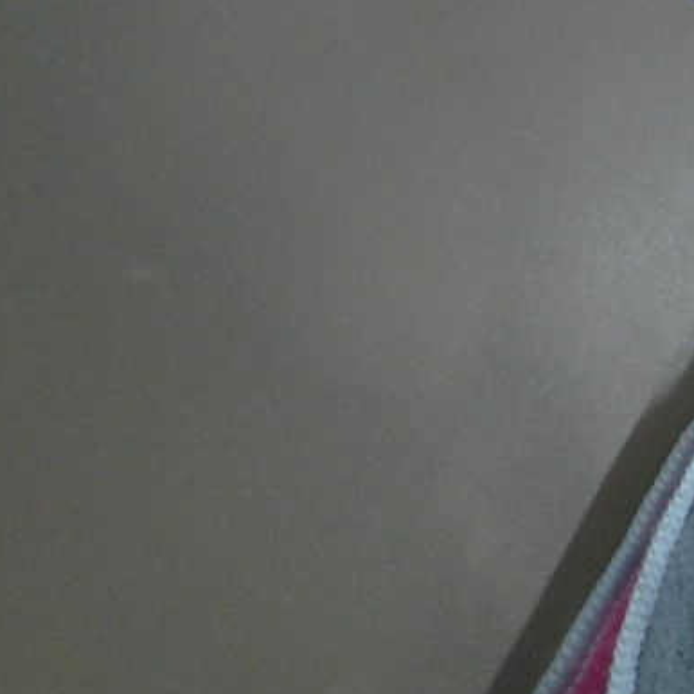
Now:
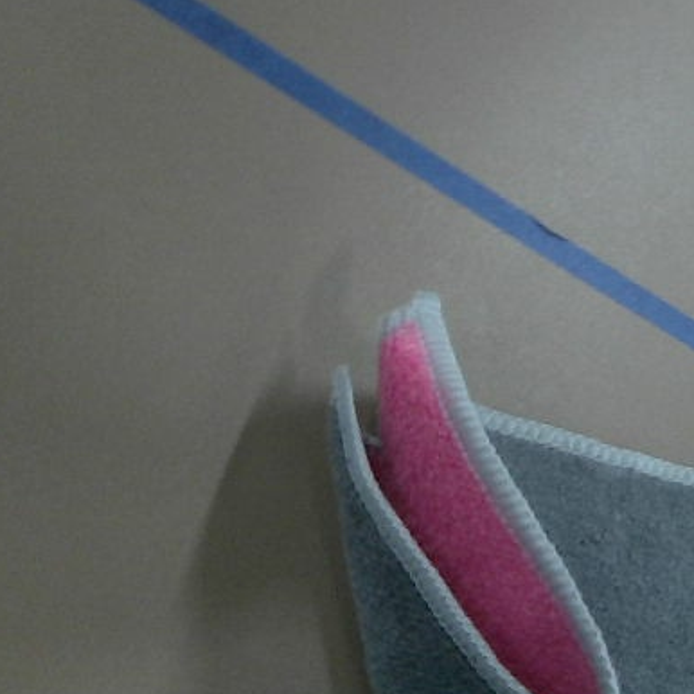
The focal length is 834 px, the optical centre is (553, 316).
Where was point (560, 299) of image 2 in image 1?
out of view
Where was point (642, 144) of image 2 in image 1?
out of view
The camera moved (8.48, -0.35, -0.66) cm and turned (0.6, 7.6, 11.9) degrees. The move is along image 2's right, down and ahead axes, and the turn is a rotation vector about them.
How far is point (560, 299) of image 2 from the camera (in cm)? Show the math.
Match in image 1: out of view, so can't triangulate
Depth ≈ 25.0 cm
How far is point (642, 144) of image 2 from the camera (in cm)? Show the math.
Match in image 1: out of view, so can't triangulate
Depth ≈ 28.3 cm
